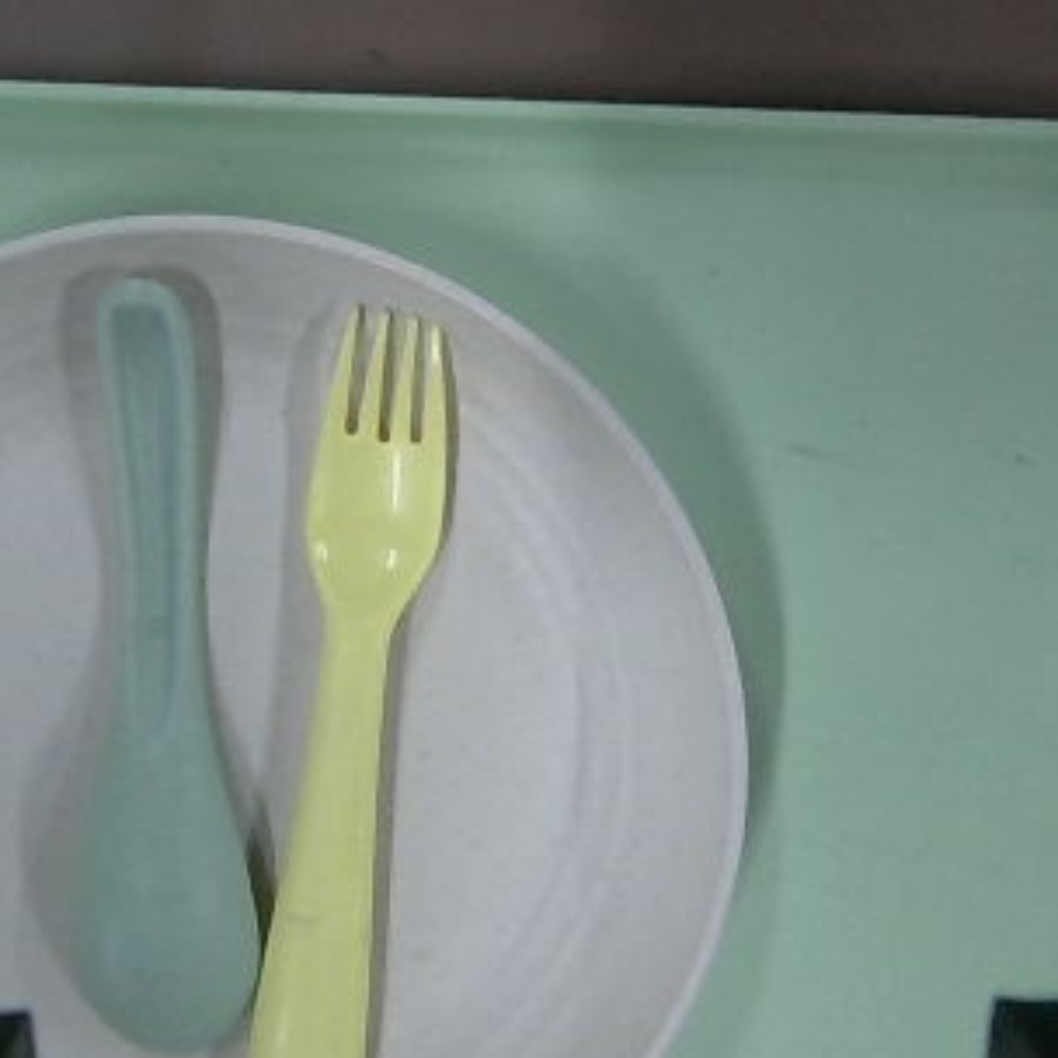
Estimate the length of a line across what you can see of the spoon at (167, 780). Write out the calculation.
Physical size ≈ 14.8 cm
Edge pixels: (167, 287), (167, 1049)
Apparent size = 1049 - 287 = 762 px
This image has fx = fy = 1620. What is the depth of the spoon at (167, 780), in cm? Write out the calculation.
Distance = focal length * physical size / apparent size = 1620 * 14.8 / 762 = 31.5 cm
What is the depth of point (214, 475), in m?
0.307
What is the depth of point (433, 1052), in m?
0.319
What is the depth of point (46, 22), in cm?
30.2
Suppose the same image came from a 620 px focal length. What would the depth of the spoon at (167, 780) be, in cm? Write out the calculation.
Distance = focal length * physical size / apparent size = 620 * 14.8 / 762 = 12.0 cm
